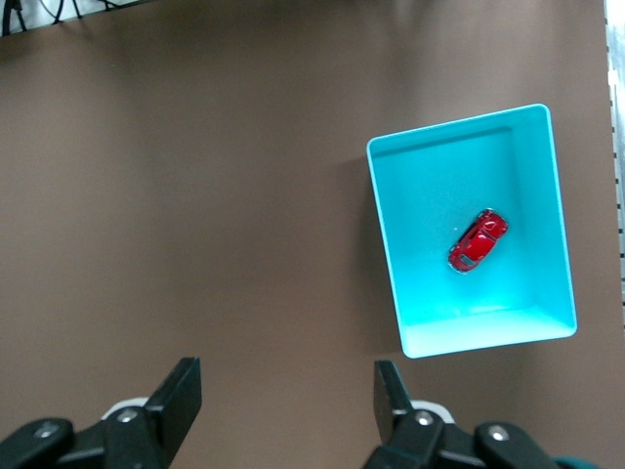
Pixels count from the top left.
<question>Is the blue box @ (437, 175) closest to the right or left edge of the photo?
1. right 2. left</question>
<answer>1</answer>
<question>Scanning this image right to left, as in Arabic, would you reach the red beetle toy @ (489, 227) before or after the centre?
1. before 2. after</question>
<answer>1</answer>
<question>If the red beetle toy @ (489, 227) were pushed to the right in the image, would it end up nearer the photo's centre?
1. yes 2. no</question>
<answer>2</answer>
